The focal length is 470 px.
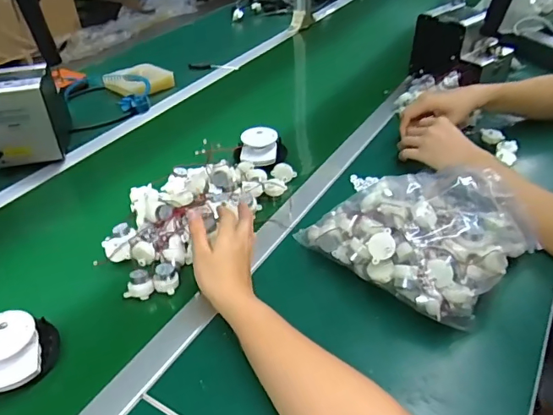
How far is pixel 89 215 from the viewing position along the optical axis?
939 mm

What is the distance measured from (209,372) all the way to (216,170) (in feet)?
1.108

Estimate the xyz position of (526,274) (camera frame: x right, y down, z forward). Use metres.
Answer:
(0.321, 0.086, 0.613)

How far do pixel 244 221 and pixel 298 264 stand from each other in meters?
0.100

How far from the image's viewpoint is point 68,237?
0.892m

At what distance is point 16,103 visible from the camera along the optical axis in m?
0.786

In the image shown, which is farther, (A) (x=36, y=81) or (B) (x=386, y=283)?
(A) (x=36, y=81)

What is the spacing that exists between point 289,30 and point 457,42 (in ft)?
1.934

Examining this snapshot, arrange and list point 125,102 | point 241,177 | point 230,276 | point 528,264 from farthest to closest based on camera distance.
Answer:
1. point 125,102
2. point 241,177
3. point 528,264
4. point 230,276

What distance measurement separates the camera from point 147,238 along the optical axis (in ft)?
2.128

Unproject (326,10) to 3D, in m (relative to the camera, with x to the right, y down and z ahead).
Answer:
(0.170, -0.666, 1.634)

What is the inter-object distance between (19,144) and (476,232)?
2.464 ft

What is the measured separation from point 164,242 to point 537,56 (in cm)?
104.0

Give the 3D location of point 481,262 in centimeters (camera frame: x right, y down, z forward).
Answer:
(23.6, 6.4, 54.8)

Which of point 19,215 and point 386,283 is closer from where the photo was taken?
point 386,283

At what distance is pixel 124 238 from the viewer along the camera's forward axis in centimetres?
64.2

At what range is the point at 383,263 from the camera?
0.565 m

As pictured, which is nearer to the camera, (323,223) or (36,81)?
(323,223)

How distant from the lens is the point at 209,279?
54.1 cm

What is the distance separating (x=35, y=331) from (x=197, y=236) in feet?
0.679

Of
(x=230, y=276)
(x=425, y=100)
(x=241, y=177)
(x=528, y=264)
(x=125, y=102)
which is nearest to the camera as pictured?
(x=230, y=276)

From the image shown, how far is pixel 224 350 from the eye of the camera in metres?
0.518

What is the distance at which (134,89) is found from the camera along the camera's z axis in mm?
1052
